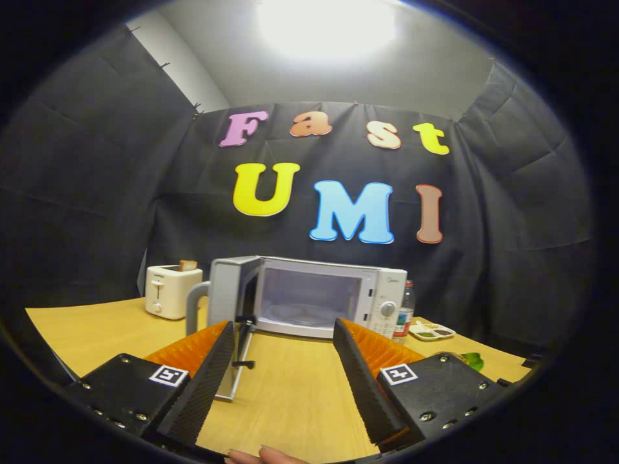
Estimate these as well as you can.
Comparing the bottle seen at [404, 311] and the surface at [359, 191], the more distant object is the surface at [359, 191].
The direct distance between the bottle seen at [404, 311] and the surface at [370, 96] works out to one hundred inches.
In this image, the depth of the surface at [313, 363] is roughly fourteen inches.
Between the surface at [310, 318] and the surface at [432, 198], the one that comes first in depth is the surface at [310, 318].
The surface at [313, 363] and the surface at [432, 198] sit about thirty-five inches from each other.
